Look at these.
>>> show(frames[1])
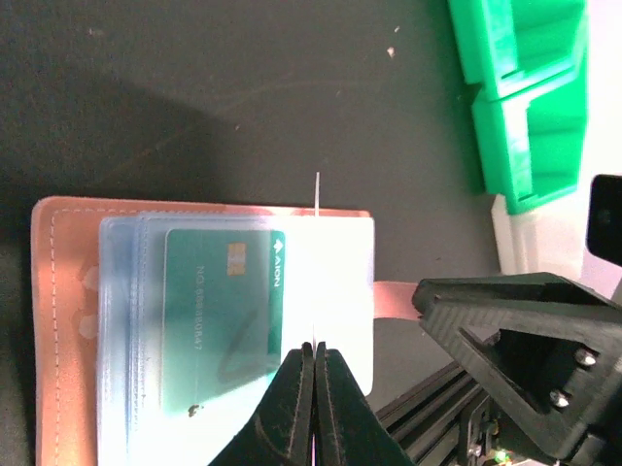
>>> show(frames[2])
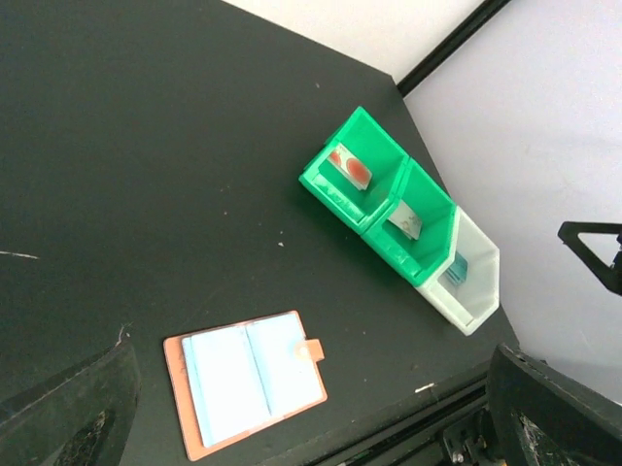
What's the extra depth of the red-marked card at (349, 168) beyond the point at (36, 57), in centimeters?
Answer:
23.9
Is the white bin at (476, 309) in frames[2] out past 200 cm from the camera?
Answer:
No.
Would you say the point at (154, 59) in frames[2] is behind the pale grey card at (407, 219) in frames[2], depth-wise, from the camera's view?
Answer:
No.
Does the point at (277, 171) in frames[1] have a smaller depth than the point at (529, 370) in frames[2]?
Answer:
No.
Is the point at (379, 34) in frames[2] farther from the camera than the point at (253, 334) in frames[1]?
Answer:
Yes.
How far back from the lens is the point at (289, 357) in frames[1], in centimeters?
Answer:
8.4
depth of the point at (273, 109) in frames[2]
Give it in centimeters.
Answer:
60.0
